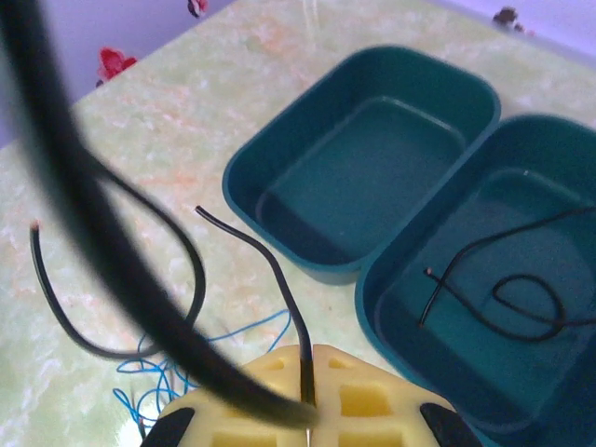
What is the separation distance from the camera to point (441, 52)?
449mm

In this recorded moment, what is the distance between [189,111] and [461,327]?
403 mm

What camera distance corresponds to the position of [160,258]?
37.1 centimetres

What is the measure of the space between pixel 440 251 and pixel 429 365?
97 millimetres

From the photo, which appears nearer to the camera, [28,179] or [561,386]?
[561,386]

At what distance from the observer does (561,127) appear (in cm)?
29.1

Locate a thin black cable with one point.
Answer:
[280, 277]

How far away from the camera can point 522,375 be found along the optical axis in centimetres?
26.3

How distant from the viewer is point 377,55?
0.38 metres

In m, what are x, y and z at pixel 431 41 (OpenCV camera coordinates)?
(0.168, -0.234, 0.461)

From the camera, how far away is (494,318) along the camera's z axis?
0.28 meters

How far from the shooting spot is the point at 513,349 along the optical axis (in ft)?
0.90

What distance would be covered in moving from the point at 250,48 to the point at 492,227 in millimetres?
403

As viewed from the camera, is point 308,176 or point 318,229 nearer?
point 318,229

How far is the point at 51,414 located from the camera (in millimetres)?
312

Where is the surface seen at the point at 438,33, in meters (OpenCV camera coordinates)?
(0.179, -0.247, 0.467)

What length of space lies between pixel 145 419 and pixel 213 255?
0.15 m

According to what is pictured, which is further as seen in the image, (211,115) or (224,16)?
(224,16)
